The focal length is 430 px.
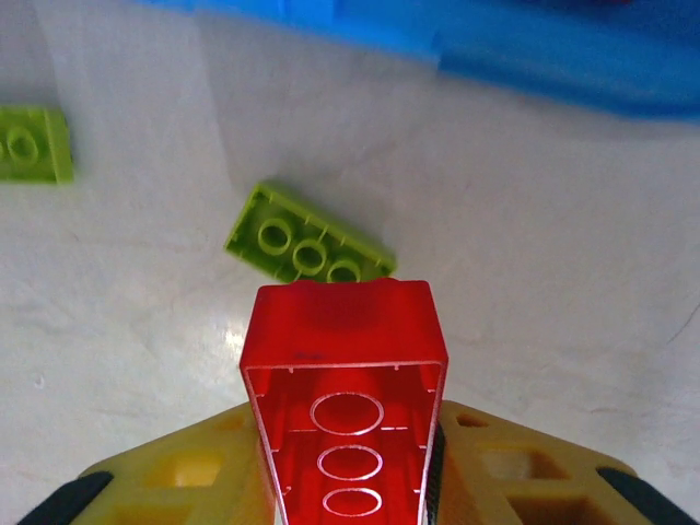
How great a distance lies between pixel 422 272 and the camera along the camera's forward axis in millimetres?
191

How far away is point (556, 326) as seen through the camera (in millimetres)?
193

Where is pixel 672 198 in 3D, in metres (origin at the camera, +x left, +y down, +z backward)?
(-0.131, -0.026, -0.170)

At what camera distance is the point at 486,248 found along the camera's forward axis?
0.607 feet

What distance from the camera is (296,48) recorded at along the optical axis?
167 mm

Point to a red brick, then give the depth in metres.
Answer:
[343,328], 0.069 metres

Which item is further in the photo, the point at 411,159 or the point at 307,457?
the point at 411,159

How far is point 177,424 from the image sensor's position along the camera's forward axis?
23.4cm

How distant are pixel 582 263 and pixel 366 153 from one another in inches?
4.06

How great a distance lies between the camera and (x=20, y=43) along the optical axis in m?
0.178

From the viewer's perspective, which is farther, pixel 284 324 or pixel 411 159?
pixel 411 159

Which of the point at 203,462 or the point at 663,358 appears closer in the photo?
the point at 203,462

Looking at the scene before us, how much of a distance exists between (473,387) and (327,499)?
13.9cm

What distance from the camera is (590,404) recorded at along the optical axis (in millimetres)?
204

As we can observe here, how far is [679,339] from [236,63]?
0.735 feet

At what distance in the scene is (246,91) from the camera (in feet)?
0.572

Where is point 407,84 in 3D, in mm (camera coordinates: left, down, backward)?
(-24, -70, -167)

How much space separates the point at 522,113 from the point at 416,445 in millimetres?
140
